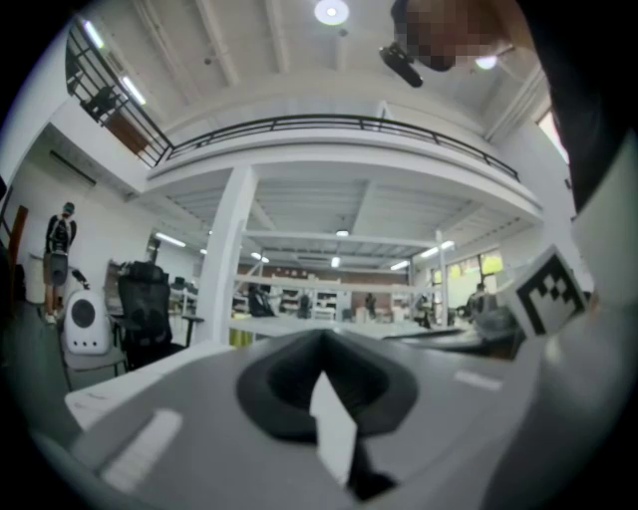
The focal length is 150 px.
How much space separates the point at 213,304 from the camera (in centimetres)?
105.9

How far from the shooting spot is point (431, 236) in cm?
326.4

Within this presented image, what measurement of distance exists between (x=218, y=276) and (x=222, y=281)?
0.067 meters

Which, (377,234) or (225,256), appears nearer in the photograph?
(225,256)

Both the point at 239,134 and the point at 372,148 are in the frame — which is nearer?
the point at 372,148

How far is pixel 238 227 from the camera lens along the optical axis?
1.339 meters

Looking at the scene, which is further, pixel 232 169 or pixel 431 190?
pixel 431 190

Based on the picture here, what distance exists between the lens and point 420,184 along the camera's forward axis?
4.917ft

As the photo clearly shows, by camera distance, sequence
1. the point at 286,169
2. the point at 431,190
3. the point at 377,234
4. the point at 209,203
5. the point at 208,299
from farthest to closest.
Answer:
the point at 377,234, the point at 209,203, the point at 431,190, the point at 286,169, the point at 208,299

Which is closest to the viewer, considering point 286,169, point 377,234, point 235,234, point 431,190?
point 235,234

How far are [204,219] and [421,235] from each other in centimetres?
538.3

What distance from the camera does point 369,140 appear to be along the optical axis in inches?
51.83

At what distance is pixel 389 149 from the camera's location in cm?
136.7

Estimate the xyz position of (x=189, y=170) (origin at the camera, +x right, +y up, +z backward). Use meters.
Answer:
(-1.760, 1.143, -1.485)

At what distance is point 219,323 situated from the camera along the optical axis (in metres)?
1.091

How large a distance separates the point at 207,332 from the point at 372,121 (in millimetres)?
3318

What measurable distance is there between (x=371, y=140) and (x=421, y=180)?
2.369ft

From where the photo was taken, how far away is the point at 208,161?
1.483 m

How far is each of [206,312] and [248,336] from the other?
1.650 meters

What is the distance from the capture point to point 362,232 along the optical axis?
341.6 cm

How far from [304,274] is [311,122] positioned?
428.9 centimetres

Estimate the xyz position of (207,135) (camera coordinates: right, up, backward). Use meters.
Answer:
(-2.029, 2.158, -1.893)

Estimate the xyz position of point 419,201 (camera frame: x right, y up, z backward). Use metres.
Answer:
(1.620, 0.880, -2.128)
